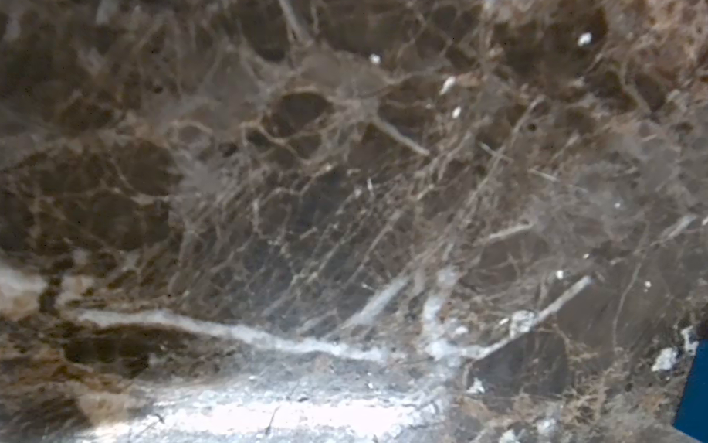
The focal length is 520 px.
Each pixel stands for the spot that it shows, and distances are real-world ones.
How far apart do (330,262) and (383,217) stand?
0.67 inches

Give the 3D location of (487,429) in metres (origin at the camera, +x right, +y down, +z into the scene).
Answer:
(0.041, 0.061, 0.164)

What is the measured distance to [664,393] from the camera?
19.6cm

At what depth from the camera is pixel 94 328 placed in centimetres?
10.7

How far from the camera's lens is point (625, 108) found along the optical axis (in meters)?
0.164

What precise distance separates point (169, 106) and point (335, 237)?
4.8cm

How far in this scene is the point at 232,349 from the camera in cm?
12.3

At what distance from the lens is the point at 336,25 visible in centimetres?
12.3

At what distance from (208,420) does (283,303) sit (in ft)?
0.112

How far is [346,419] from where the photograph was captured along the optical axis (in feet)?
0.461

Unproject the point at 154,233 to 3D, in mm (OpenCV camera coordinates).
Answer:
(-45, 2, 111)

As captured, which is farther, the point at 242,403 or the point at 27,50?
the point at 242,403

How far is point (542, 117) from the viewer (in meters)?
0.152

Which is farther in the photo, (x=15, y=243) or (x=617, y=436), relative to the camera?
(x=617, y=436)

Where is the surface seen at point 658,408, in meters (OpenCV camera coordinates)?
(0.104, 0.063, 0.196)

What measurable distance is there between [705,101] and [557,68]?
0.054 m

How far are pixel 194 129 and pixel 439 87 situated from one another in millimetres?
60

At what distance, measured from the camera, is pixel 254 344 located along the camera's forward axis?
0.410ft

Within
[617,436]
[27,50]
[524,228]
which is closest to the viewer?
[27,50]

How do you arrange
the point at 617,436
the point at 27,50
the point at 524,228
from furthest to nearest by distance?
the point at 617,436, the point at 524,228, the point at 27,50

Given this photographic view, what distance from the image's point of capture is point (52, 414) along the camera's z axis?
105 millimetres

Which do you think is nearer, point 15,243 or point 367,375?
point 15,243

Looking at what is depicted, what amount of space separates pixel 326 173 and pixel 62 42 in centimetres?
6.1
